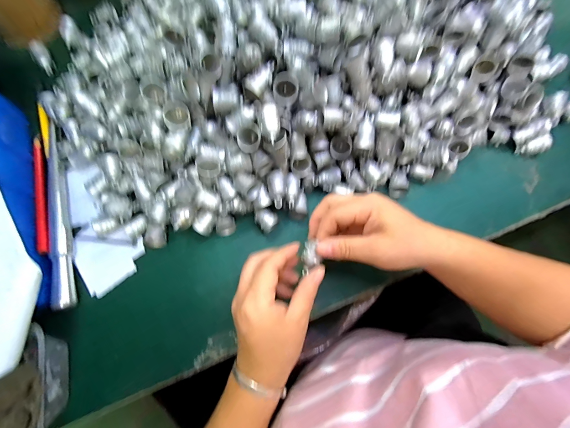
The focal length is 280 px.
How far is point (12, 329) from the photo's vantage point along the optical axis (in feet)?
0.790

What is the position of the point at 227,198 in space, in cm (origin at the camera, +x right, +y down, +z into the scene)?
(-6.6, -1.8, 31.8)

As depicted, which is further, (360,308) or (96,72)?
(360,308)

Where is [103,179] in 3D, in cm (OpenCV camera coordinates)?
(-22.2, -4.3, 34.2)

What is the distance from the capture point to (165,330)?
32.2 cm

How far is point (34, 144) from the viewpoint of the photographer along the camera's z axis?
36.3 centimetres

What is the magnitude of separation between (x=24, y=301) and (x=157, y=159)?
18.2cm

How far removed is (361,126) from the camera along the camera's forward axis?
317 mm

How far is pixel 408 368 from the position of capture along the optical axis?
0.236 metres

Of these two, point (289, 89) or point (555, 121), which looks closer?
point (289, 89)

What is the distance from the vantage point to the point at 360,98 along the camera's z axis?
30.6 centimetres

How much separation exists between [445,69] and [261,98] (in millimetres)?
209

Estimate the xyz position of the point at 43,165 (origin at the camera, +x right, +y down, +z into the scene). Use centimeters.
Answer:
(-30.5, -6.1, 35.2)

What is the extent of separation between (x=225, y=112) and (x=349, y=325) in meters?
0.364

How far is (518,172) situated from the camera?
37.2 centimetres

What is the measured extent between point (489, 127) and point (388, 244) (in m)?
0.255

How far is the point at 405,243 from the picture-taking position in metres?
0.241

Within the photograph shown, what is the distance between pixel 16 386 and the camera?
23.1 cm

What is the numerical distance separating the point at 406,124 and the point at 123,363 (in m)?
0.419

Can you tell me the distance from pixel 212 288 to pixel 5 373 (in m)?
0.186

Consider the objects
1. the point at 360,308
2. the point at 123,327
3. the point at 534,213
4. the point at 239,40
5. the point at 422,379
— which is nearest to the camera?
the point at 422,379

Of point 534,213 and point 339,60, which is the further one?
point 534,213

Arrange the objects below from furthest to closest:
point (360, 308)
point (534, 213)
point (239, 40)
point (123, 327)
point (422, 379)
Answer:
point (360, 308) > point (534, 213) > point (123, 327) > point (239, 40) > point (422, 379)
